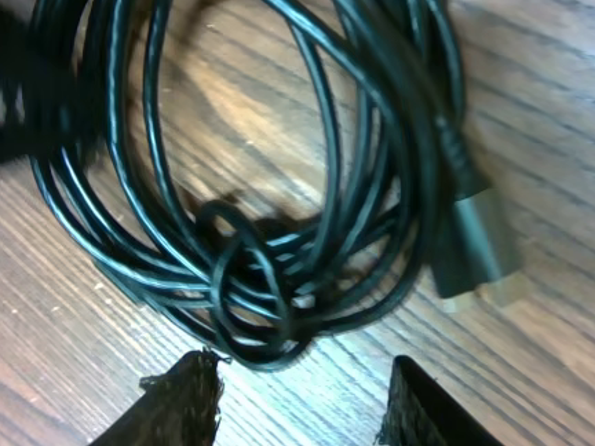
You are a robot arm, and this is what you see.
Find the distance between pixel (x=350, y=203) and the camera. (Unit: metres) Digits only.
0.119
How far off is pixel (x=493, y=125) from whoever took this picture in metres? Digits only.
0.112
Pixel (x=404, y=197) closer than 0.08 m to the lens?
No.
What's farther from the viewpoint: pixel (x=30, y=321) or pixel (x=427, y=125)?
pixel (x=30, y=321)
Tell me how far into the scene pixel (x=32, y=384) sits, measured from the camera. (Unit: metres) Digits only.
0.199
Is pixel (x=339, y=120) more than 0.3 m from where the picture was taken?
No.
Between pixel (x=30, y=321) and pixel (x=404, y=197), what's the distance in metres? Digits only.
0.166
